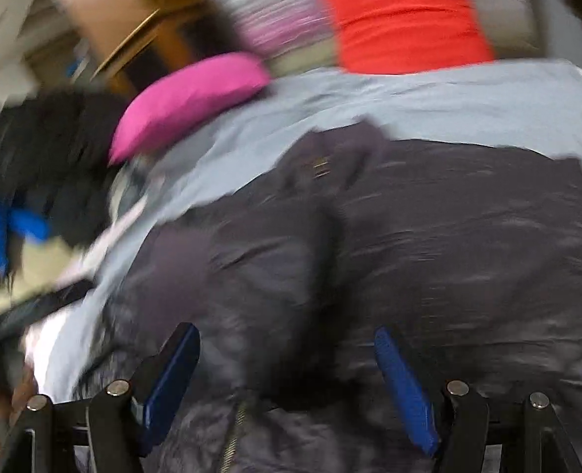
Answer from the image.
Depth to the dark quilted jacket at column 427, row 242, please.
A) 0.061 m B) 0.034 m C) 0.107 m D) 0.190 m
D
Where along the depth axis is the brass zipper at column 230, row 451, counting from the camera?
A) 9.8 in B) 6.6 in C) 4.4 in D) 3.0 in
B
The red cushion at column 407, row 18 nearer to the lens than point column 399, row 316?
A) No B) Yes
A
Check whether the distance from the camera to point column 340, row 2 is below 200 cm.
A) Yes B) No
A
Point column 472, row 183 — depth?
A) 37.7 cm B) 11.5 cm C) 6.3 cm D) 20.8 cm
D
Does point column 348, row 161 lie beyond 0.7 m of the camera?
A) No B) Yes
A
